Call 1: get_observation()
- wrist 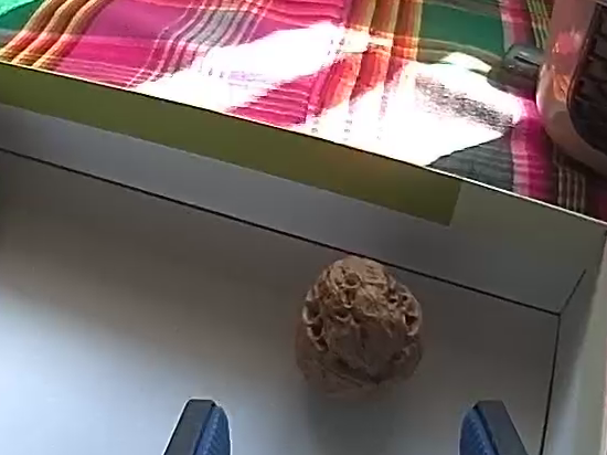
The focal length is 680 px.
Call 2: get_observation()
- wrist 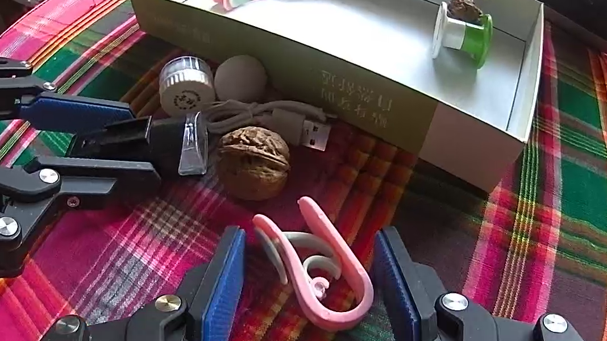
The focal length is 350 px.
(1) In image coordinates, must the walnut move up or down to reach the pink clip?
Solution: down
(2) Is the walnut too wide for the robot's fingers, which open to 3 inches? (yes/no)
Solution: no
